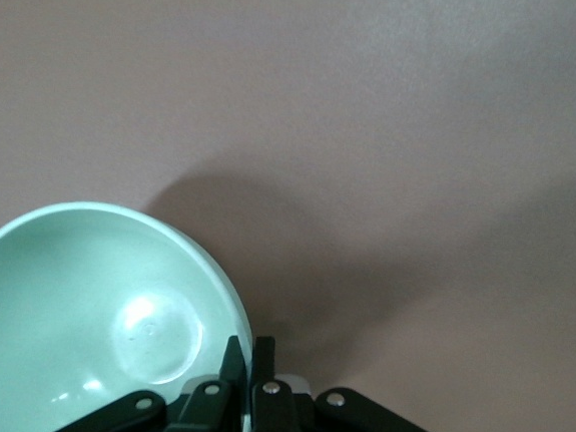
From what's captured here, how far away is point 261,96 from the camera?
0.631ft

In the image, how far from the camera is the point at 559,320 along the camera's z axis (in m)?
0.183

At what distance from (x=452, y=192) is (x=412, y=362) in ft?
0.286

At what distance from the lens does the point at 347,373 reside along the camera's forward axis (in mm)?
204

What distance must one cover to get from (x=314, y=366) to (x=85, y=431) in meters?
0.130

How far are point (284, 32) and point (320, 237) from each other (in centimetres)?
10.2

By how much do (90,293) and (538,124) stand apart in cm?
21.5

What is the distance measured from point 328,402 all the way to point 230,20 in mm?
174

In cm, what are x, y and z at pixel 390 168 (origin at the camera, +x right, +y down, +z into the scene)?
(4.9, -2.3, 18.7)

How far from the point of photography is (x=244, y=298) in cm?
20.7

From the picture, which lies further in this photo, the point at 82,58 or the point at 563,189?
the point at 82,58

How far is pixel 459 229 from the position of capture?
186 millimetres

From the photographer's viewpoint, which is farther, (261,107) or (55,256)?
(261,107)

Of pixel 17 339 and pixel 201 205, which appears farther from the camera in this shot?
pixel 201 205

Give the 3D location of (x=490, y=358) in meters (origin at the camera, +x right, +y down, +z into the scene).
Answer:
(0.099, 0.070, 0.191)

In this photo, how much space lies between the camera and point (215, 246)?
20.6cm

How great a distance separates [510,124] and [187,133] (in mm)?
155

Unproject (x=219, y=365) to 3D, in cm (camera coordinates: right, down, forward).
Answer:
(-3.2, 6.9, 17.9)

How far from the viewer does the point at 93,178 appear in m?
0.213

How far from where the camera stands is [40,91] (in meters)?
0.211

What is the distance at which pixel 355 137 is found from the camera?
18.8 cm
